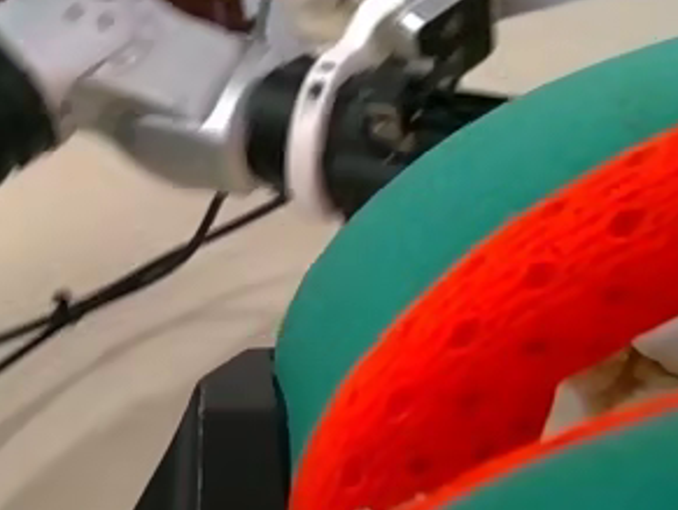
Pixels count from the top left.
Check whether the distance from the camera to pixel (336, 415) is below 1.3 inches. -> No.
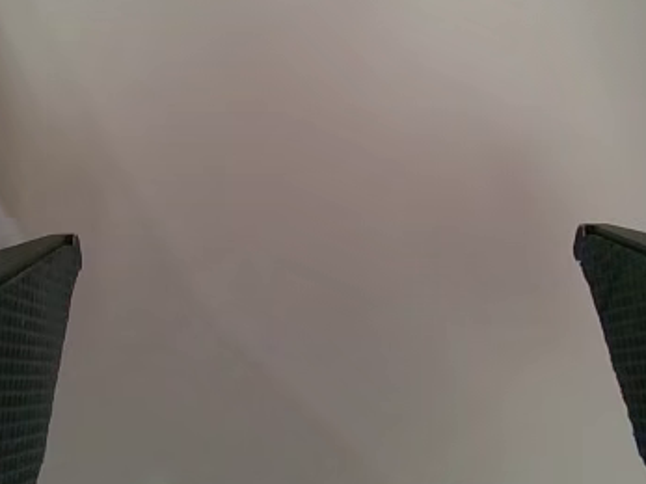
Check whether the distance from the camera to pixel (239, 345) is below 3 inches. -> No.
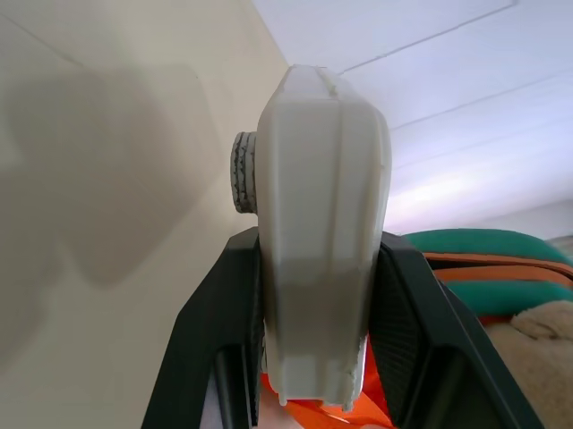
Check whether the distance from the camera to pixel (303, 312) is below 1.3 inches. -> No.
